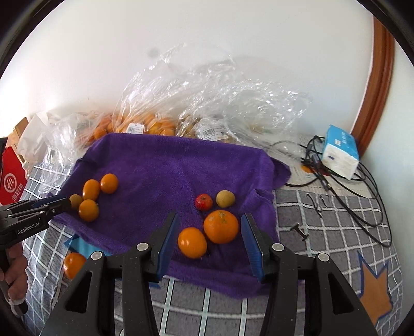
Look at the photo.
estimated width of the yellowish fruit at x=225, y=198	0.03 metres
